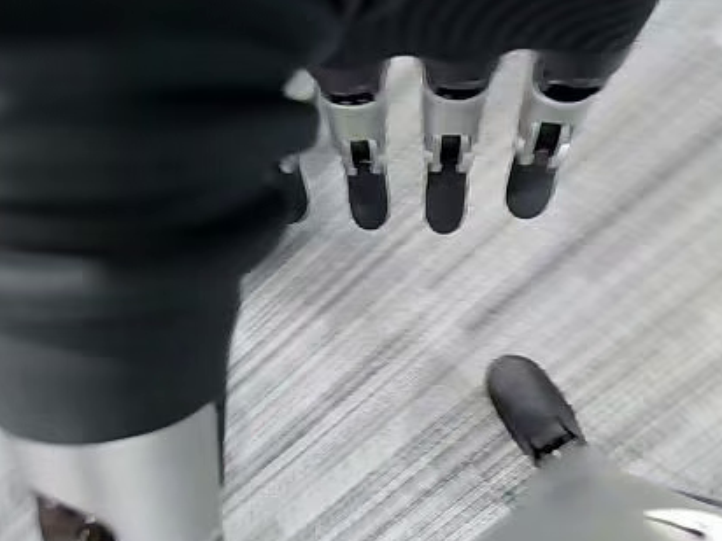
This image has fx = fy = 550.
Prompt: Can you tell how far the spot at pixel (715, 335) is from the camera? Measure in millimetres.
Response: 535 millimetres from the camera.

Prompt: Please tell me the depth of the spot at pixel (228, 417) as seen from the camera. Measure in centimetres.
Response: Estimated at 66.1 centimetres.

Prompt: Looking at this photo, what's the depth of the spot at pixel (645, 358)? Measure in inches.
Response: Its depth is about 21.5 inches.

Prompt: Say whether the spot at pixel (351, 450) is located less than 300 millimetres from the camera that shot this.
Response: No

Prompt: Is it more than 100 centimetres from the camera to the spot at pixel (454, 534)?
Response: No

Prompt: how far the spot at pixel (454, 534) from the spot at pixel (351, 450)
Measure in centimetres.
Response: Looks like 14.5 centimetres.

